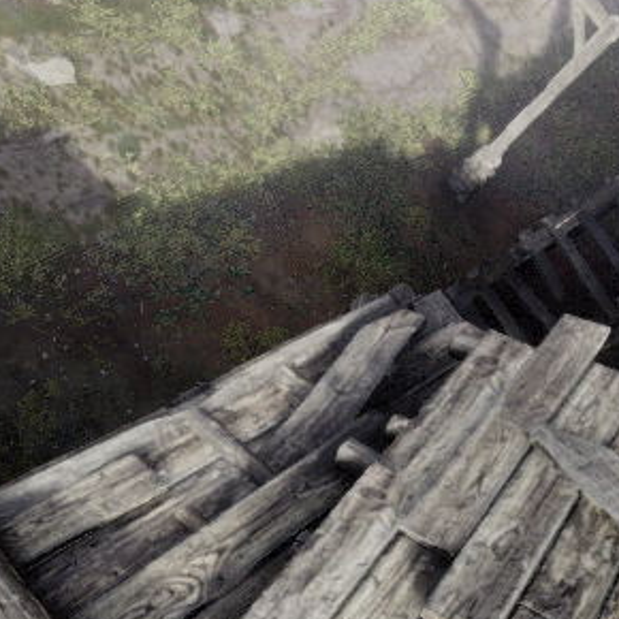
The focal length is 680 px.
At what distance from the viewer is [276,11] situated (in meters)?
16.7

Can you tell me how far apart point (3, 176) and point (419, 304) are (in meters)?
8.20

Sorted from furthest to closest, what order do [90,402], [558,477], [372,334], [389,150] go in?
[389,150]
[90,402]
[372,334]
[558,477]

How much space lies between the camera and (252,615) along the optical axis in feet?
11.6

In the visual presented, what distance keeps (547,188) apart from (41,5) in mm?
12227

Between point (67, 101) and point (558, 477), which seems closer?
point (558, 477)

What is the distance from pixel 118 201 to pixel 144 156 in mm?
1179

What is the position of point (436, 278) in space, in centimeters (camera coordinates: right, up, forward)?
(277, 57, 1508)

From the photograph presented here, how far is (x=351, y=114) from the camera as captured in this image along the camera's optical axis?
16.2 metres

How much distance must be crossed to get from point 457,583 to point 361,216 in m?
11.8

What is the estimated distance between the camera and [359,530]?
12.9ft

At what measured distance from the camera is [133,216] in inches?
483

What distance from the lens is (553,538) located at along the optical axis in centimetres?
391

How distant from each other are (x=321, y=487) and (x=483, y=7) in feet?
62.2

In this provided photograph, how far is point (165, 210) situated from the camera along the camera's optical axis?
12.7 metres

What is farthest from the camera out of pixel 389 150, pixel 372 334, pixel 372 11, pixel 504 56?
pixel 504 56

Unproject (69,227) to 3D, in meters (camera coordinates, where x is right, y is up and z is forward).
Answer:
(-4.01, 1.28, 11.84)

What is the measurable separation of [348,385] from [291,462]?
2.87ft

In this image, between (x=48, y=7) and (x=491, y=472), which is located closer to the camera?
(x=491, y=472)

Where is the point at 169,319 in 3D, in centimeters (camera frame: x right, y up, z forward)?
(-237, -24, 1175)

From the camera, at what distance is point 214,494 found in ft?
15.2

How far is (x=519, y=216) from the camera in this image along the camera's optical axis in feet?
56.4

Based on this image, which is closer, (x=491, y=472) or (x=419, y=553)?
(x=419, y=553)
